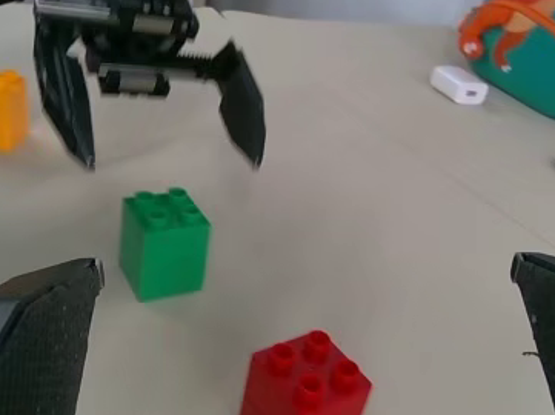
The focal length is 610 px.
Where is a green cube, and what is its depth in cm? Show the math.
Location: (163, 228)
Endpoints: (165, 194), (165, 297)
Size in the image = 297 − 194 = 103 px
Actual size ≈ 4.9 cm
Depth = focal length × actual size / size in the image = 610 × 4.9 / 103 = 29.0 cm
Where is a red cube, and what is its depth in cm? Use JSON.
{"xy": [308, 391], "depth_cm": 20.6}
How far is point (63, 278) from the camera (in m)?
0.088
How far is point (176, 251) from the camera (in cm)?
27.5
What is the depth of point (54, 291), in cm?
8.3
